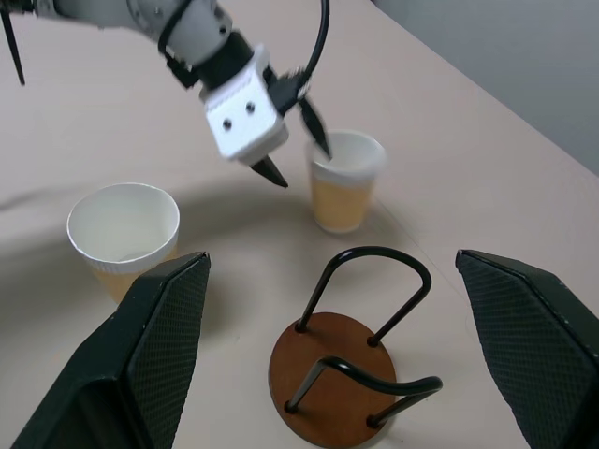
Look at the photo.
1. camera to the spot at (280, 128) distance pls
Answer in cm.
24.8 cm
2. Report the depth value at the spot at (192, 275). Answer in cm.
8.9 cm
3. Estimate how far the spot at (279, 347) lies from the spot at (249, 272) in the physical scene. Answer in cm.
7.9 cm
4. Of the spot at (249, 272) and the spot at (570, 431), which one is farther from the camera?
the spot at (249, 272)
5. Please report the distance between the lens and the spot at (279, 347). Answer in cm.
30.3 cm
